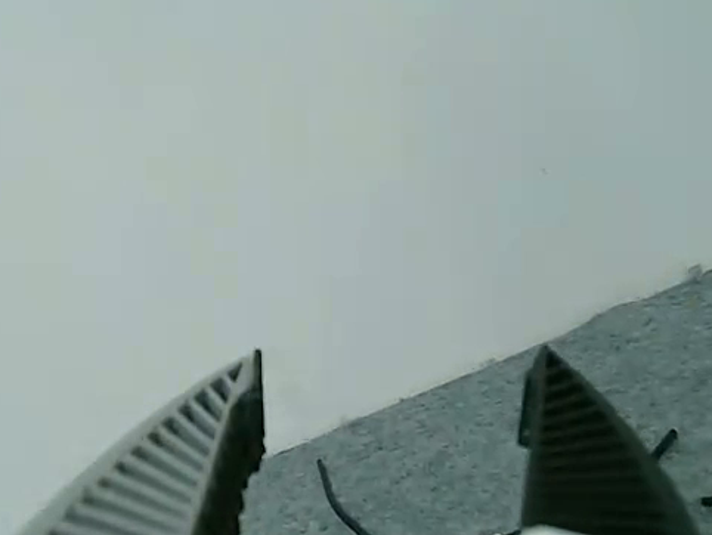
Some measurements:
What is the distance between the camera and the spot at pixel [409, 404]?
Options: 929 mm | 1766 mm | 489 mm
489 mm
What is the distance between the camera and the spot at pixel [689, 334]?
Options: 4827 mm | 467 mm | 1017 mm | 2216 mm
467 mm
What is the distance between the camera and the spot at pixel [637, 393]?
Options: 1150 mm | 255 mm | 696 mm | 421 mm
421 mm
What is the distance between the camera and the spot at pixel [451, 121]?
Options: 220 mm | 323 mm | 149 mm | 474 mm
474 mm
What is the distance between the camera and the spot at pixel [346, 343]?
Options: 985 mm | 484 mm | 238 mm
484 mm
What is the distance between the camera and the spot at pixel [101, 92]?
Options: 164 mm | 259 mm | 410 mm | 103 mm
410 mm
